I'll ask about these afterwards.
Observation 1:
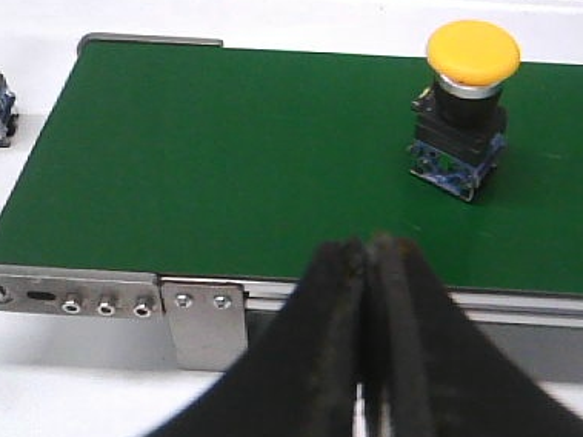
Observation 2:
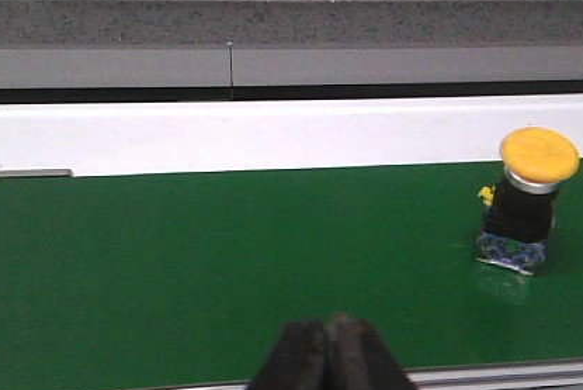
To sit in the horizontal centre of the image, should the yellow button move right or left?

left

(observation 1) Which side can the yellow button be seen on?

right

